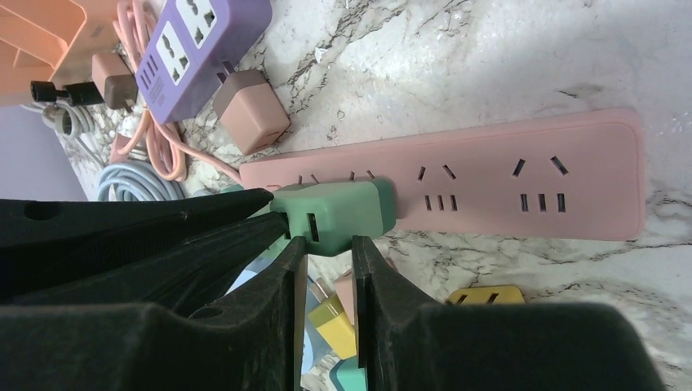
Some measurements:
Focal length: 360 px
Query: Cutting a strip off one side of this photo to lose the pink power strip but keep the teal plug @ [330, 211], which side should I cut, right or left?
Result: Right
Query: If I nudge the pink power strip horizontally to decrease its separation from the gripper, does it move right or left?
Result: Left
Query: Scanning the photo from top to bottom, do you reach the pink power strip before the yellow plug @ [486, 292]?
Result: Yes
Query: Printed on a clear overhead transparency and flipped over, which side of the teal plug @ [330, 211] would the yellow plug @ [486, 292] show up on, left or right?
Result: Left
Query: Which direction, right or left, would you tug the yellow plug @ [486, 292] to get it farther from the middle of the image?
Result: Right
